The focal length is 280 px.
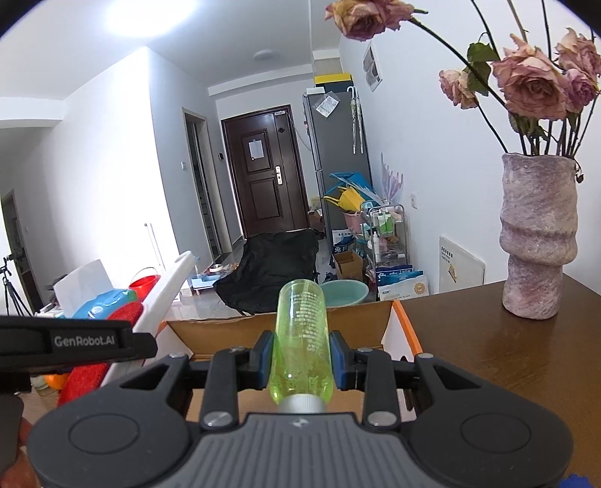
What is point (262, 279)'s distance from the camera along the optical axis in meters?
1.635

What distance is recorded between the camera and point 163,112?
2.323 m

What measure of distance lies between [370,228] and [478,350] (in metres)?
1.584

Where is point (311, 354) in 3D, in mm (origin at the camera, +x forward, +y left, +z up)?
(116, -4, -36)

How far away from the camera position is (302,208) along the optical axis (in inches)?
176.87

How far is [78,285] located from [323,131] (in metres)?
2.700

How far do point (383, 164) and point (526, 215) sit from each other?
6.694 feet

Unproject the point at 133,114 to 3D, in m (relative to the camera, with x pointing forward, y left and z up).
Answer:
(2.050, 1.637, 1.533)

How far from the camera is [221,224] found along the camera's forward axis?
3.800 m

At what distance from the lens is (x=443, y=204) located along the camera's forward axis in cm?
117.0

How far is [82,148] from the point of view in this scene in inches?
84.16

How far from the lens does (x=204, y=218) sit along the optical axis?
331.4 cm

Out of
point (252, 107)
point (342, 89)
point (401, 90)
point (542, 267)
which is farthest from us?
point (252, 107)

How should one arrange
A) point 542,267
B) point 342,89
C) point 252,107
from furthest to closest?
point 252,107, point 342,89, point 542,267

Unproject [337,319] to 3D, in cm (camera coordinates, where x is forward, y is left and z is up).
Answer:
(34.2, -4.5, -6.0)

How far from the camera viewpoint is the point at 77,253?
2.561 metres

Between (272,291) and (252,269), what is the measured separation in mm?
217

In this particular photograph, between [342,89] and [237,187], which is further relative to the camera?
[237,187]

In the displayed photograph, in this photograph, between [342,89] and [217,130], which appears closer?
[342,89]

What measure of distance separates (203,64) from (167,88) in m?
0.789

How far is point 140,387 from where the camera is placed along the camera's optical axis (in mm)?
69

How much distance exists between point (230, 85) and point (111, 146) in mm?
2355

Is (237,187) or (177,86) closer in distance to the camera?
(177,86)
